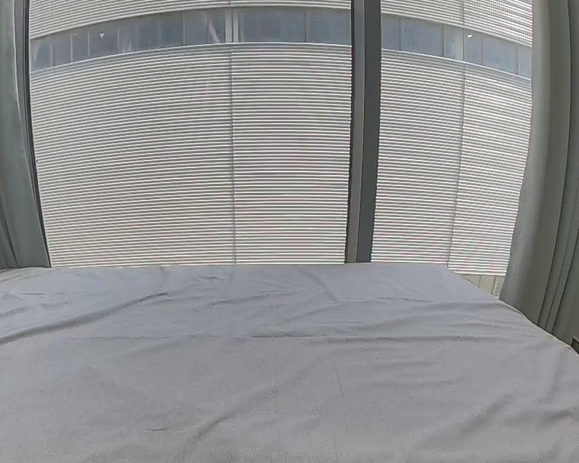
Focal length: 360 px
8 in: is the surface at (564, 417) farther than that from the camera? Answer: Yep
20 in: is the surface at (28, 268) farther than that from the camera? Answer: Yep
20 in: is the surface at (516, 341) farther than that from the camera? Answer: Yep
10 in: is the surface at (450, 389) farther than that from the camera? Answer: Yep
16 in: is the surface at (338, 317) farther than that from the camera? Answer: Yep
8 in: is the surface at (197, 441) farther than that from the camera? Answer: Yep
